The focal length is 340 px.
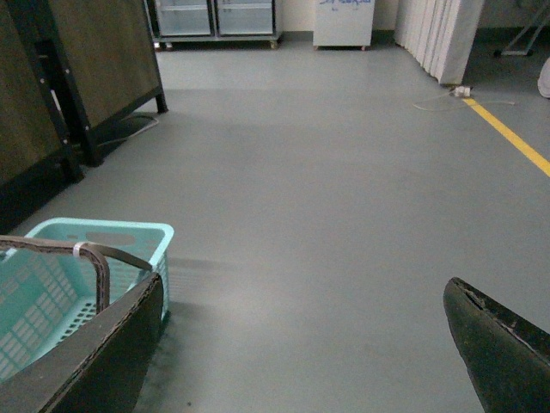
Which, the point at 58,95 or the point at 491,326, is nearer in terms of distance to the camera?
the point at 491,326

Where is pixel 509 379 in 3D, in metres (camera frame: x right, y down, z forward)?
(0.052, 0.038, 0.075)

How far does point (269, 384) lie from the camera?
0.604 metres

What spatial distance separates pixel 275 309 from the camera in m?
0.735

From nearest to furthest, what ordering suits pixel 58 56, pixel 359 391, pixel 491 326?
1. pixel 491 326
2. pixel 359 391
3. pixel 58 56

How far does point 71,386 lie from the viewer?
0.062 m

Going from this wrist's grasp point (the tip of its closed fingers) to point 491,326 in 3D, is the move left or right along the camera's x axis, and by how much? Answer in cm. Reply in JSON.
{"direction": "right", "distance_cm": 4.3}

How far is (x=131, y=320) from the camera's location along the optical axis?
0.079 m

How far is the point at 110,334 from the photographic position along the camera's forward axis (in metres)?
0.073

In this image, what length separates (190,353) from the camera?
25.86 inches

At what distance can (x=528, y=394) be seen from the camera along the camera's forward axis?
0.071 m

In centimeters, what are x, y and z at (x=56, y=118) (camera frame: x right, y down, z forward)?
(-72.0, -30.4, 111.5)

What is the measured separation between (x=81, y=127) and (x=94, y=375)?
1.358m

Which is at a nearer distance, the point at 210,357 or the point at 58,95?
the point at 210,357

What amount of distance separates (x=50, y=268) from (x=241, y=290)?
0.384 meters

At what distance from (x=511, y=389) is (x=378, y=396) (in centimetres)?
58.6

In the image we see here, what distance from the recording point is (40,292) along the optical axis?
2.097ft

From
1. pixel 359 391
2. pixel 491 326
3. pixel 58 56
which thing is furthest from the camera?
pixel 58 56

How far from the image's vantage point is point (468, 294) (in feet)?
0.292

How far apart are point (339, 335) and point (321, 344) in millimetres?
41

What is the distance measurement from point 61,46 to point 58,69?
74mm

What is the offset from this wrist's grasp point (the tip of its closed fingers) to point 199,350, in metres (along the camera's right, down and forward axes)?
(-0.154, 0.249, 0.561)

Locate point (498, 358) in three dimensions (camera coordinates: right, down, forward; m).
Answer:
(0.052, 0.034, 0.078)

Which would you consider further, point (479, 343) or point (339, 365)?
point (339, 365)

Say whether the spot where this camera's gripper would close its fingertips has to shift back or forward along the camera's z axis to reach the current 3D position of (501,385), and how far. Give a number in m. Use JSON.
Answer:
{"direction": "back", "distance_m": 0.023}

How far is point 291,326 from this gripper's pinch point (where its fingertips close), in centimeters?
63.6
